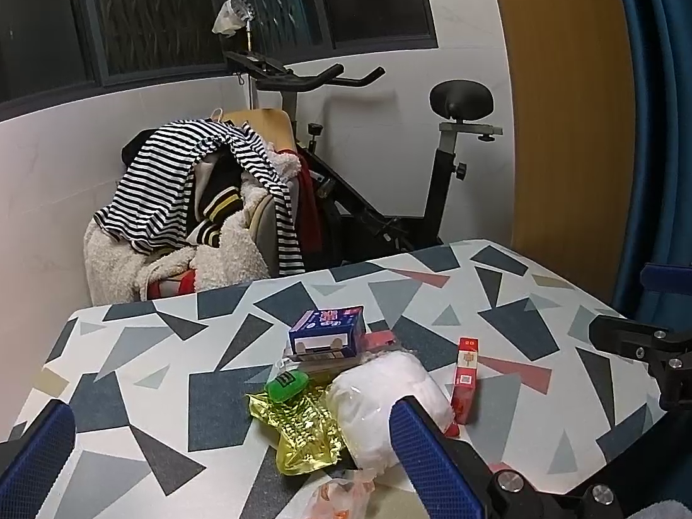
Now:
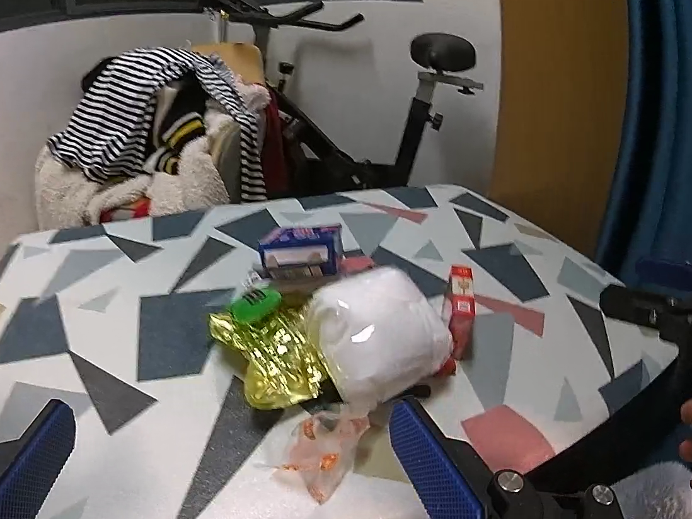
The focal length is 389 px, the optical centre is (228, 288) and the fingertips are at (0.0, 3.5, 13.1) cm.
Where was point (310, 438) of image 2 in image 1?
[326, 499]
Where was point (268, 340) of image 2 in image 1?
[298, 416]
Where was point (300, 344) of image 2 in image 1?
[324, 419]
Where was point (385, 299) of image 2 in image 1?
[392, 382]
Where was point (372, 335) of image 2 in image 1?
[380, 414]
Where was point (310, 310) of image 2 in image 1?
[330, 394]
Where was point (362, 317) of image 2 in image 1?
[371, 399]
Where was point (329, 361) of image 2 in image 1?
[346, 435]
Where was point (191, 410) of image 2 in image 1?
[233, 475]
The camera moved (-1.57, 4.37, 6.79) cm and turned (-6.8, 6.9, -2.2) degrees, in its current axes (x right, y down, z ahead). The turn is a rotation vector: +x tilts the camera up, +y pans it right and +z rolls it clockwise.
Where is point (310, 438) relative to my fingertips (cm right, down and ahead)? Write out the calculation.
In image 1: (326, 499)
Lens distortion: too large to triangulate
Depth ≈ 28.0 cm
Right of the camera ≈ 6.4 cm
Down from the camera ≈ 11.5 cm
Offset = (right, down, depth) - fingertips = (6.4, 11.5, 28.0) - (0.0, 3.5, 13.1) = (6.4, 8.0, 14.9) cm
If I closed now, would that point be between the fingertips? no
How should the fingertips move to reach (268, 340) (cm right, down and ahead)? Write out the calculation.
In image 1: (298, 416)
Lens distortion: too large to triangulate
Depth ≈ 34.2 cm
Right of the camera = (x - centre x) × depth / focal length = (268 - 228) × 34.2 / 389 = 3.5 cm
Down from the camera = (y - centre y) × depth / focal length = (340 - 288) × 34.2 / 389 = 4.6 cm
Offset = (right, down, depth) - fingertips = (3.5, 4.6, 34.2) - (0.0, 3.5, 13.1) = (3.5, 1.1, 21.1) cm
If I closed now, would that point be between the fingertips? no
